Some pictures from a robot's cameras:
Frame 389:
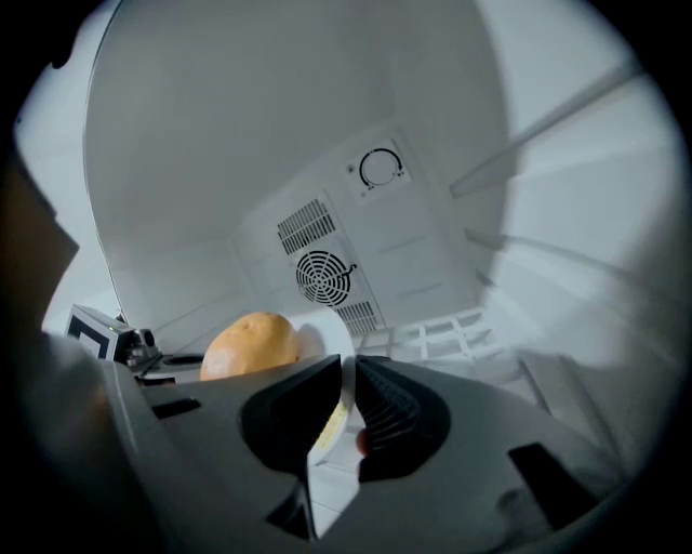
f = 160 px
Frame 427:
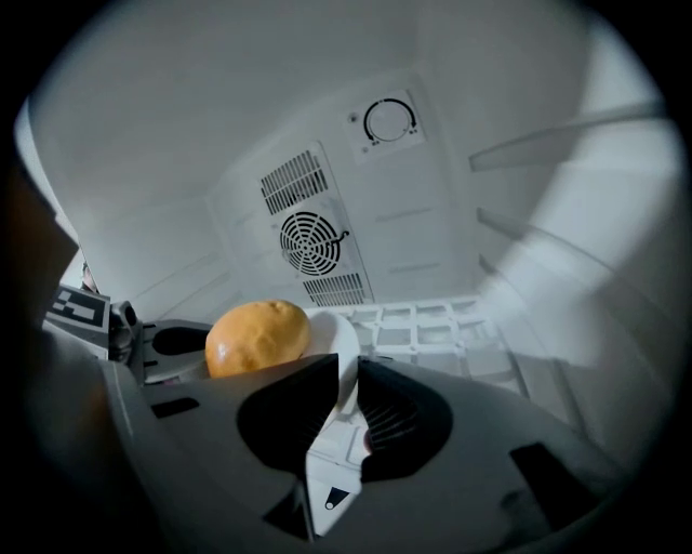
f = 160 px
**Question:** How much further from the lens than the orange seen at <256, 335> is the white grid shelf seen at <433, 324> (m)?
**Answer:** 0.04

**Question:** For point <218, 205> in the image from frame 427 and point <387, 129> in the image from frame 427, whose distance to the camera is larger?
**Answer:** point <218, 205> in the image from frame 427

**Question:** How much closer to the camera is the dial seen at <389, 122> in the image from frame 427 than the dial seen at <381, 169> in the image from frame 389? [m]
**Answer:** 0.04

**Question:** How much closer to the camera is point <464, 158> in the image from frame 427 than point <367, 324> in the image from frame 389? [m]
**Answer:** 0.13

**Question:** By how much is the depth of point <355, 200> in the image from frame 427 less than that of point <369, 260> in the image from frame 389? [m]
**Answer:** 0.04

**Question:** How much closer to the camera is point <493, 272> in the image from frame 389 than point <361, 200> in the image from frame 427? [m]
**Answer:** 0.06

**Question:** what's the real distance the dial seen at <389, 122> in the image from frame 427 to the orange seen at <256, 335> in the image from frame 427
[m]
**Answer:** 0.20

